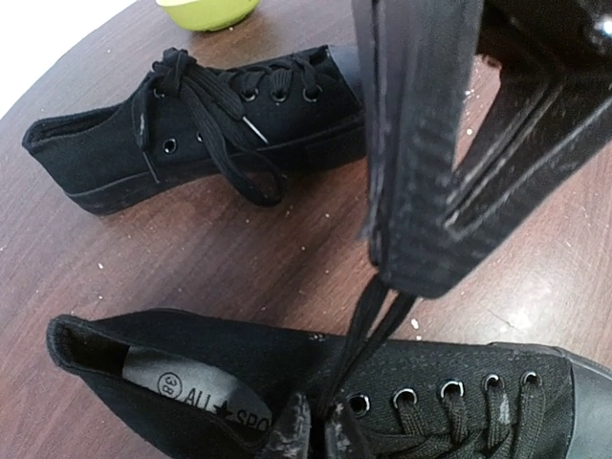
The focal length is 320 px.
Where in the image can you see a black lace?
(360, 325)

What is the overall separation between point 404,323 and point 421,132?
4.76 inches

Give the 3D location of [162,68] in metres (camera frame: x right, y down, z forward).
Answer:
(-0.078, -0.088, 0.137)

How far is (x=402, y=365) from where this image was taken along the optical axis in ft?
0.329

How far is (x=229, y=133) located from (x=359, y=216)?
8.0 cm

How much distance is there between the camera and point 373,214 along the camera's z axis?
0.061 m

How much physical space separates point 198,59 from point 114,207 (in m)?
0.162

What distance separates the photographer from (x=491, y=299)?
0.481ft

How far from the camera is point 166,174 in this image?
165 millimetres

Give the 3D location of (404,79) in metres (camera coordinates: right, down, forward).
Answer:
(0.013, -0.023, 0.042)

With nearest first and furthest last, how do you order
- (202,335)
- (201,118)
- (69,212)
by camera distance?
(202,335)
(201,118)
(69,212)

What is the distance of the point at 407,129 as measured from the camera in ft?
0.148

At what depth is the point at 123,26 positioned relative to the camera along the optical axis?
1.076ft

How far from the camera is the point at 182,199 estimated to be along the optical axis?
19.1cm

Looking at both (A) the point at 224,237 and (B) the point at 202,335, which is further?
(A) the point at 224,237

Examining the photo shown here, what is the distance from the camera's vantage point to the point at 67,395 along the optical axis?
0.484 feet

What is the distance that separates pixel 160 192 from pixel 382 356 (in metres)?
0.169

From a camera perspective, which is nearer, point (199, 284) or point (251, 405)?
point (251, 405)
